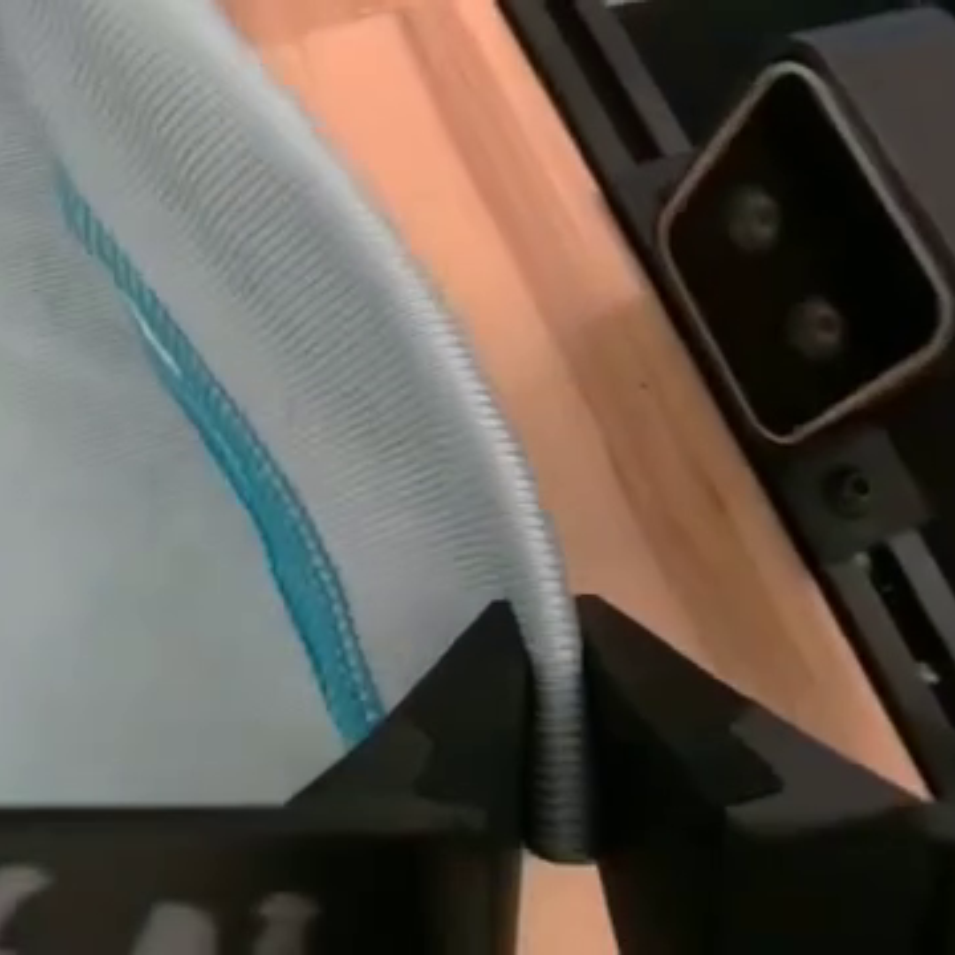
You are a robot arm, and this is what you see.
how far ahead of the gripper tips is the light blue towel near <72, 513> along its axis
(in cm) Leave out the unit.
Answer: 2.2
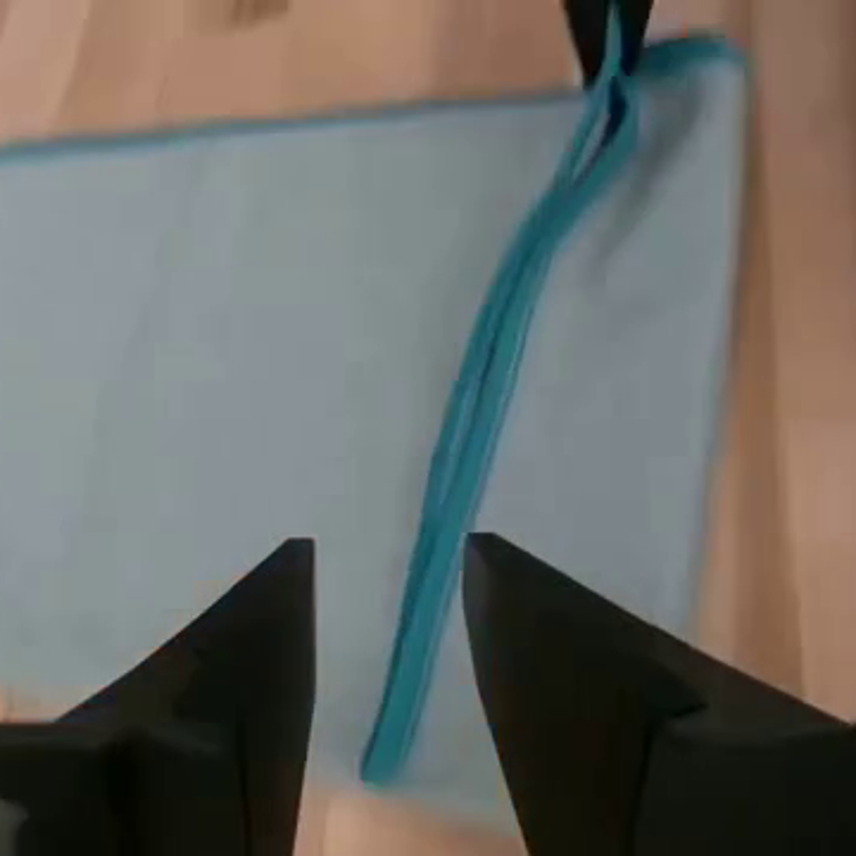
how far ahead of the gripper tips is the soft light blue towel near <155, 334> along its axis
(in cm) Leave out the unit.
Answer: 12.4
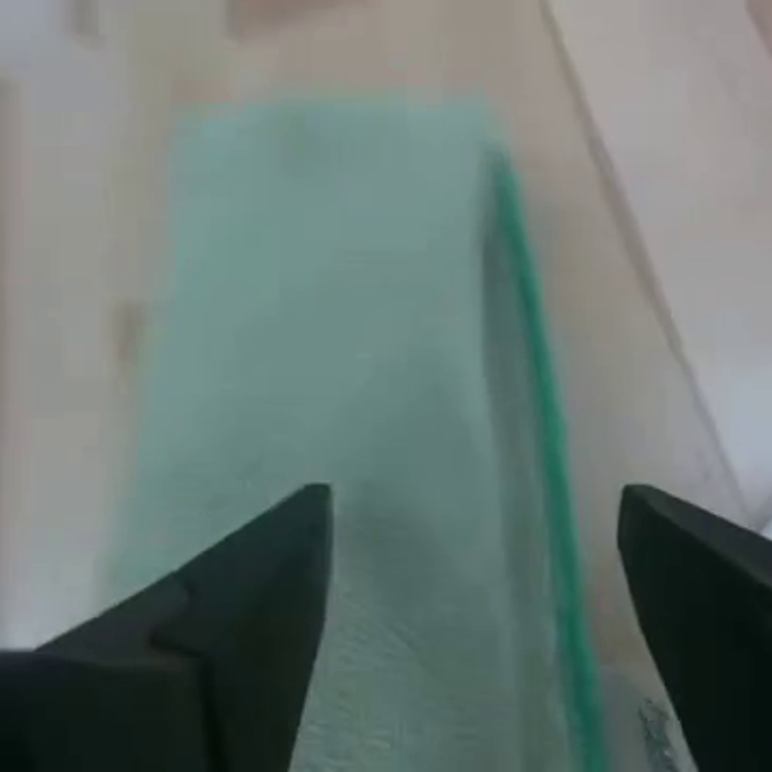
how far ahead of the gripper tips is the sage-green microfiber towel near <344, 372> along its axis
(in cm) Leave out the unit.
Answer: 5.9
